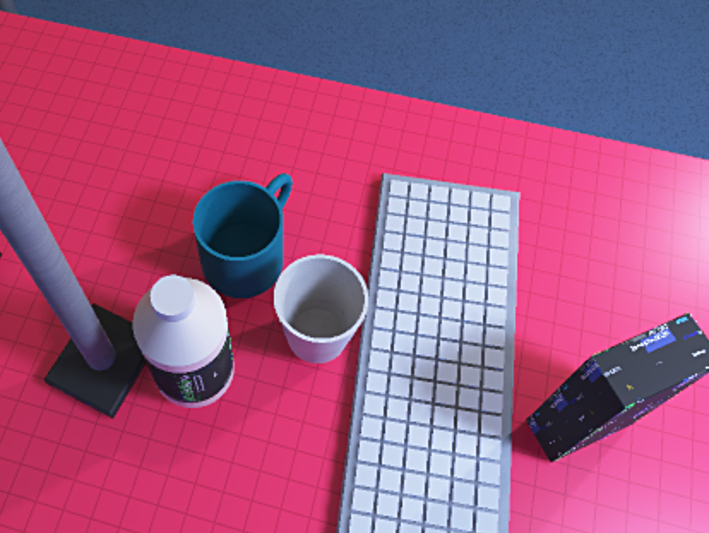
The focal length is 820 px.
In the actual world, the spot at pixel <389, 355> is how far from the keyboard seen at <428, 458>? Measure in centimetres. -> In the real scene, the spot at pixel <389, 355> and the keyboard seen at <428, 458> are separated by 8.9 cm, point to point.
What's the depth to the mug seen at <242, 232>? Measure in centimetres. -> Along the camera's viewing axis, the mug seen at <242, 232> is 75.8 cm out.
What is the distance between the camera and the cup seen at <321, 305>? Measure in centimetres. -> The distance between the lens and the cup seen at <321, 305> is 72.8 cm.
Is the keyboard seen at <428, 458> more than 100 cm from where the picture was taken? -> no
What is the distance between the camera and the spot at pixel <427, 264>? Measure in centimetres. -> The depth of the spot at pixel <427, 264> is 74.5 cm.
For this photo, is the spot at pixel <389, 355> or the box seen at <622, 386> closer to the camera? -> Between the spot at pixel <389, 355> and the box seen at <622, 386>, the lens is nearest to the box seen at <622, 386>.
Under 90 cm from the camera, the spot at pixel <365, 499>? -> yes
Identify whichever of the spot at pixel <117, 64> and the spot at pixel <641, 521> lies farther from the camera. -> Comparing how far the spot at pixel <117, 64> and the spot at pixel <641, 521> are from the camera, the farther is the spot at pixel <117, 64>.
